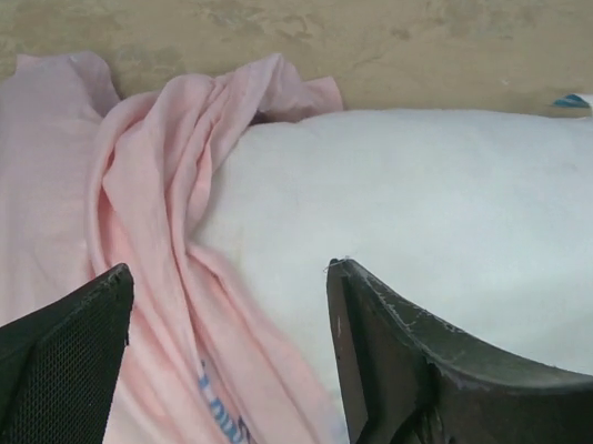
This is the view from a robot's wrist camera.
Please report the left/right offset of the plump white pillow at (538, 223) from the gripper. Right: 18.7 centimeters.
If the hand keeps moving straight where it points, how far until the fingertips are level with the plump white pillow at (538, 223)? Around 10.7 centimeters.
